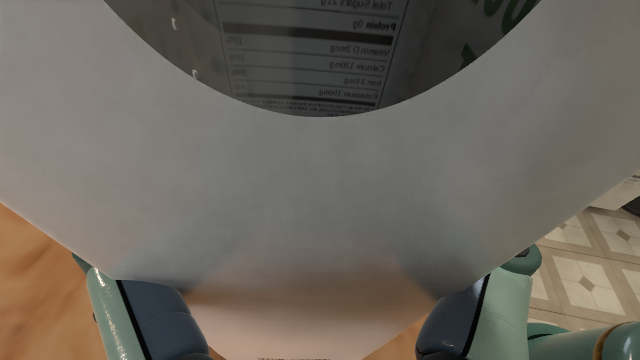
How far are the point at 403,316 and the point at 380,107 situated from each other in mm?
68

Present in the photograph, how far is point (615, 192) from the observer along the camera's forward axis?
1.305 metres

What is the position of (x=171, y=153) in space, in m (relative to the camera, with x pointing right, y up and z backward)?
(-0.012, 0.002, -0.023)

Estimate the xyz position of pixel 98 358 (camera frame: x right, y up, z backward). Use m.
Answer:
(-0.123, -0.099, -0.155)

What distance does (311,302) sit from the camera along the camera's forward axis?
54 millimetres

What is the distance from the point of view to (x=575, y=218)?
4.649ft

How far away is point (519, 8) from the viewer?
0.045 meters

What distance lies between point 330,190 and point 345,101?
0.079 metres

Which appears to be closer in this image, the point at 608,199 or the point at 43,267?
the point at 43,267

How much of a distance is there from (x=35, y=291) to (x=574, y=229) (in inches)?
73.94

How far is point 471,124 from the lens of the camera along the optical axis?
0.79 inches

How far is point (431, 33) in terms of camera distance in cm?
7.5

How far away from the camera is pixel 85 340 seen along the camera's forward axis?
0.160m

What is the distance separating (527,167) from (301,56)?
3.03 inches

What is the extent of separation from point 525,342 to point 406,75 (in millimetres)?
75

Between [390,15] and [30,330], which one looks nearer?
[390,15]

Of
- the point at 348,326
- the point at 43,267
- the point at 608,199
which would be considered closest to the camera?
the point at 348,326

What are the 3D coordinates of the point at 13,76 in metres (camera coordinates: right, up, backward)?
(-0.019, 0.007, -0.018)

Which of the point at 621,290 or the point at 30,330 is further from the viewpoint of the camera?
the point at 621,290

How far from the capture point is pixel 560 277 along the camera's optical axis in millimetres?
1203

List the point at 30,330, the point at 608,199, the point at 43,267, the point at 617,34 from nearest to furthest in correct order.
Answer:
the point at 617,34, the point at 30,330, the point at 43,267, the point at 608,199

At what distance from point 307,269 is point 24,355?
21.3 cm

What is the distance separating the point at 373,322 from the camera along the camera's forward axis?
0.223 ft
